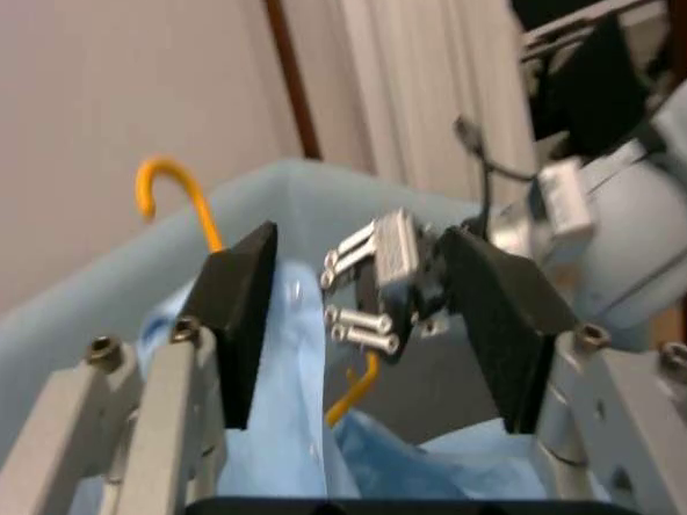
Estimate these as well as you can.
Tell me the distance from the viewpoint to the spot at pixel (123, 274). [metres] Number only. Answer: 0.569
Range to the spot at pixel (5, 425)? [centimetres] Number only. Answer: 44.3
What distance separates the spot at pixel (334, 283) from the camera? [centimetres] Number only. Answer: 32.2
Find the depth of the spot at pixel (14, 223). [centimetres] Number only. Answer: 58.0
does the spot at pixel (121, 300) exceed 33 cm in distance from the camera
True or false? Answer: True
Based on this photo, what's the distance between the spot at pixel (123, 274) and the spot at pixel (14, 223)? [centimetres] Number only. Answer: 19.8
